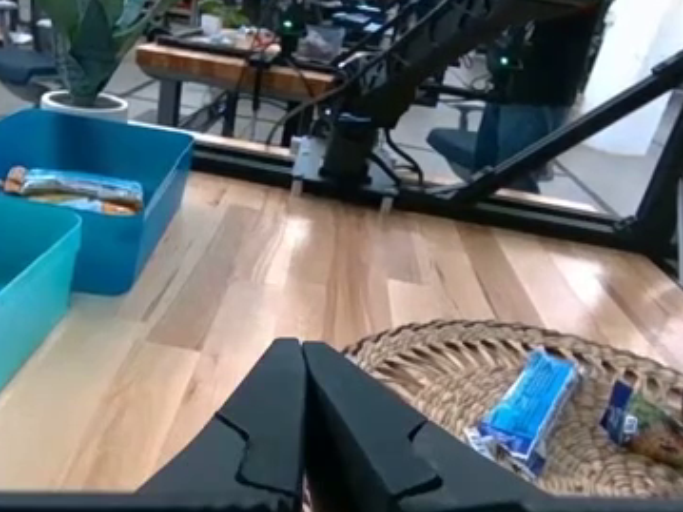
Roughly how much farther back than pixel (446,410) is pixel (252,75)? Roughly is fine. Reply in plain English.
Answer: The difference in camera distance, pixel (252,75) minus pixel (446,410), is 156 centimetres.
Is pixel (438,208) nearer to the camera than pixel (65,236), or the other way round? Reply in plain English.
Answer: Comparing how far pixel (65,236) and pixel (438,208) are from the camera, the nearer is pixel (65,236).
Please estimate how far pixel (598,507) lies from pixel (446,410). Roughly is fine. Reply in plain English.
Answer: The segment joining pixel (598,507) and pixel (446,410) has a length of 35 centimetres.
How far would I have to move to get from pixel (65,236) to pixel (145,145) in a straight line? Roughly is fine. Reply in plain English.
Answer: A string stretched from pixel (65,236) to pixel (145,145) would measure 29 centimetres.
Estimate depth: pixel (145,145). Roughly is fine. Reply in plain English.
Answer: The camera's distance to pixel (145,145) comes out to 64 centimetres.
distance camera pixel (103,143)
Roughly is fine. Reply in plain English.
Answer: The distance between the lens and pixel (103,143) is 64 centimetres.
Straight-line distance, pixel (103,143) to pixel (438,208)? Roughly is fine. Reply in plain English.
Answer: Straight-line distance, pixel (103,143) to pixel (438,208): 40 centimetres.
